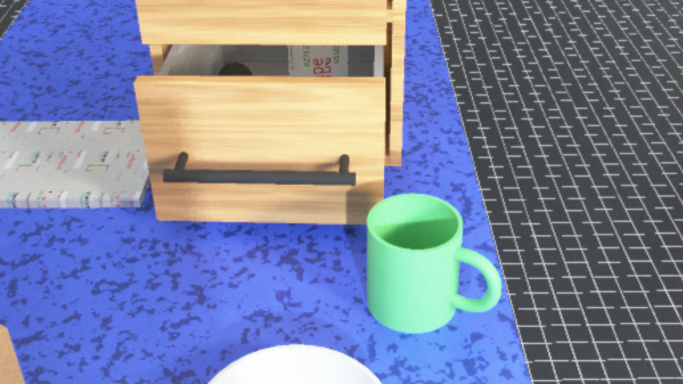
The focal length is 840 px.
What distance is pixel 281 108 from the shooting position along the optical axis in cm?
67.4

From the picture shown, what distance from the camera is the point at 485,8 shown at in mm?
2597

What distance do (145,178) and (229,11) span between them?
0.216 metres

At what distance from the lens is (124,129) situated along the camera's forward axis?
2.888 ft

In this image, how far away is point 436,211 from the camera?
0.661 metres

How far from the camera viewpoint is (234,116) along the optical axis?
2.232 ft

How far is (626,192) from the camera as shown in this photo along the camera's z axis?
1817 mm

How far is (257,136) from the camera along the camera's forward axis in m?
0.691

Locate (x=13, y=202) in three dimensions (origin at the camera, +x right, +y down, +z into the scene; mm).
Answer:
(-308, 10, 784)

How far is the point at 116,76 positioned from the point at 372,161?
43.5 cm

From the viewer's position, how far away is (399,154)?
82.7cm

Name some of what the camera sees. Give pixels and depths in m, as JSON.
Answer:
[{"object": "mug", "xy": [420, 275], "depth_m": 0.618}, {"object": "book", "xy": [45, 166], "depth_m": 0.826}]

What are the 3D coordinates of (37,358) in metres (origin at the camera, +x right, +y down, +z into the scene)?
(-0.229, 0.125, 0.636)
